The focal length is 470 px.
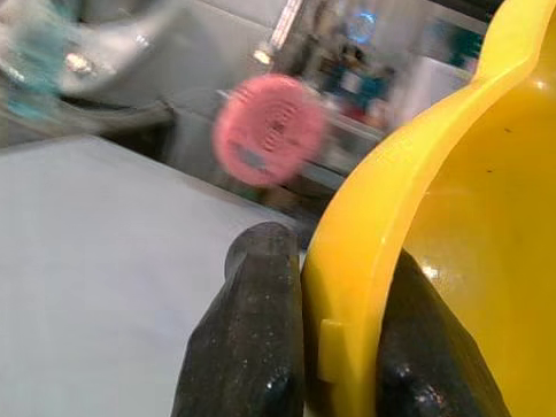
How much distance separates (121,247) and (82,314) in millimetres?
111

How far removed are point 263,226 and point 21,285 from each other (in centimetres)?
29.2

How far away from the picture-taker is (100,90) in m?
0.784

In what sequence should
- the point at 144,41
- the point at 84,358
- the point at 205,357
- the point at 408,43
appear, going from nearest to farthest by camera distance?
the point at 205,357, the point at 84,358, the point at 144,41, the point at 408,43

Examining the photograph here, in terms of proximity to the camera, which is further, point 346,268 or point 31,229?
point 31,229

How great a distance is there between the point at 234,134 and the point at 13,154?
25.9cm

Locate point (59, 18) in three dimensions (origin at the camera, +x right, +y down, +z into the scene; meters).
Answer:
(-0.290, -0.251, 0.607)

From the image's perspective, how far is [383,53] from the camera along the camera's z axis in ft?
2.990

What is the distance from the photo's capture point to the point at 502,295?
0.135 metres

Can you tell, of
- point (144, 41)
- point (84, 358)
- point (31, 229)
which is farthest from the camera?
point (144, 41)

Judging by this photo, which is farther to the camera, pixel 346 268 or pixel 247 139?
pixel 247 139

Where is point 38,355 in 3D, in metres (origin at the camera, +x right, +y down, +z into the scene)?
(-0.137, 0.084, 0.260)

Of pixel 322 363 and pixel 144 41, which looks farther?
pixel 144 41

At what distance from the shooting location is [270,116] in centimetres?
60.3

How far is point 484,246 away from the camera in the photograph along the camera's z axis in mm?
131

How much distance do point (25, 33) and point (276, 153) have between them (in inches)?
14.38

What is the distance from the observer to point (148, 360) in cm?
29.5

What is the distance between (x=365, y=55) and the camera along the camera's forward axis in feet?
2.902

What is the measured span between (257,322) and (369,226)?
0.021 metres

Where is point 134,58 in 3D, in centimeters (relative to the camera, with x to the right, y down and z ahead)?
(-24.7, -25.9, 79.3)

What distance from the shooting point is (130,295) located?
1.159ft

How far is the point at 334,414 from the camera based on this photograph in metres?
0.063
